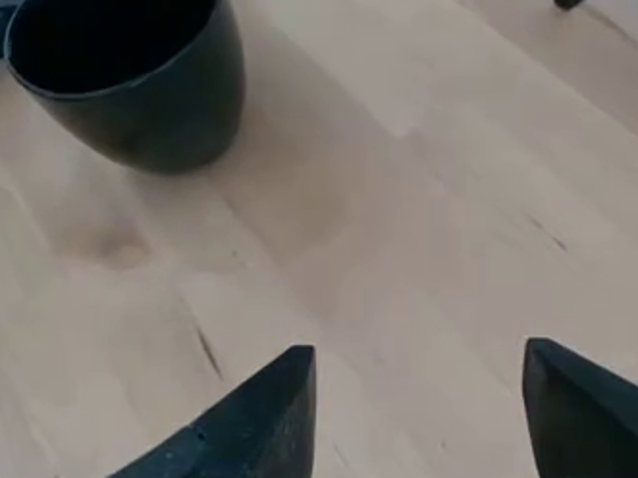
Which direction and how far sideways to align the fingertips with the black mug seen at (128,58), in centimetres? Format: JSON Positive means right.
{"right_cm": -14.4}
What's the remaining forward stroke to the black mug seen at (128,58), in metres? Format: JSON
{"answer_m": 0.275}
